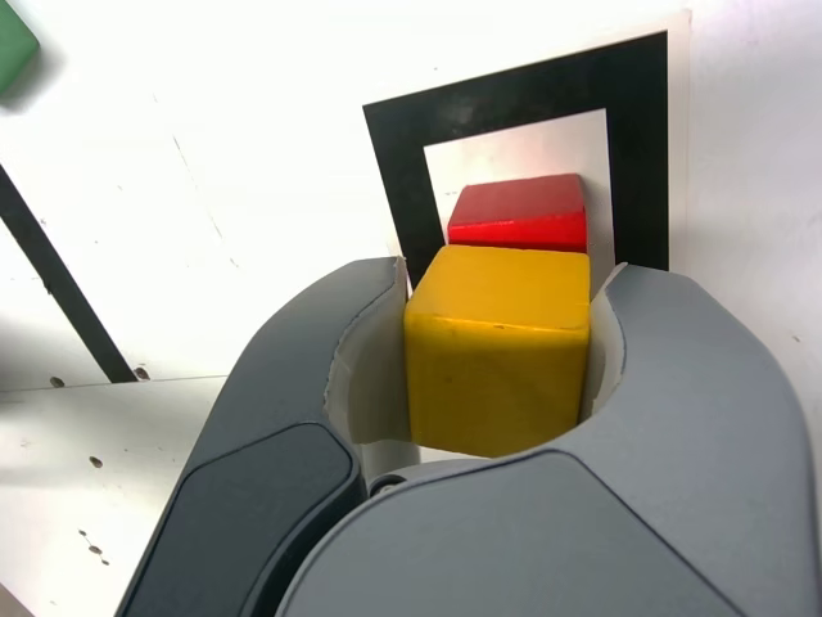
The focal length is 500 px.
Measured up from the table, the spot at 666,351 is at eleven centimetres.
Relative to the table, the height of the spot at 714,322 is ten centimetres.
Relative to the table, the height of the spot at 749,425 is thirteen centimetres.
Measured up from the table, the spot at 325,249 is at zero centimetres.
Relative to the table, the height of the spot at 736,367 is eleven centimetres.
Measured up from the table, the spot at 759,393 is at twelve centimetres.
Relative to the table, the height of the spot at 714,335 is eleven centimetres.
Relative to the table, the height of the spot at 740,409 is twelve centimetres.
